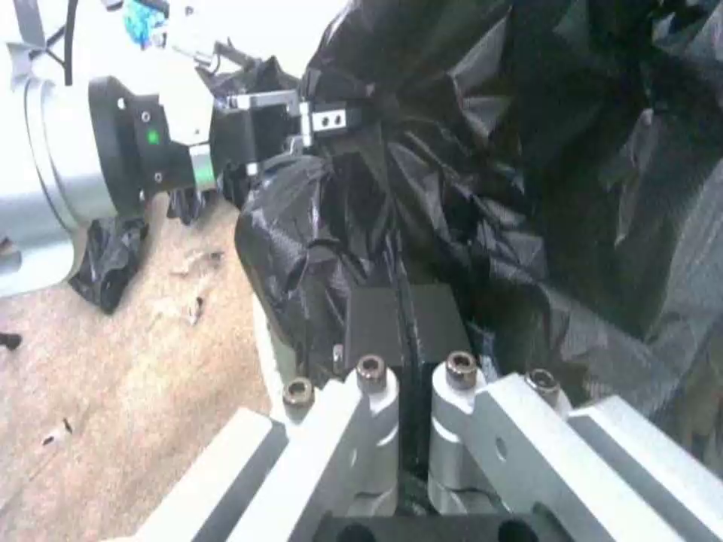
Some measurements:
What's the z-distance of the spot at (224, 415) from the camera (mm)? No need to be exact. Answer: 653 millimeters
